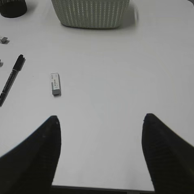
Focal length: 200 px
Compute the displacement from the fingertips to the basket located at <92, 12> in the end-effector frame. Answer in a sentence.
For the tool tip to get to the basket located at <92, 12>, move it 17 mm to the left, 43 mm up and 429 mm forward.
lateral delta fingertips to the pen located at <10, 80>
Answer in a sentence.
Lining my fingers up with the pen located at <10, 80> takes a sideways move of 188 mm to the left.
Estimate the camera's range to the pen located at <10, 80>. Answer in a sentence.
The pen located at <10, 80> sits 417 mm from the camera.
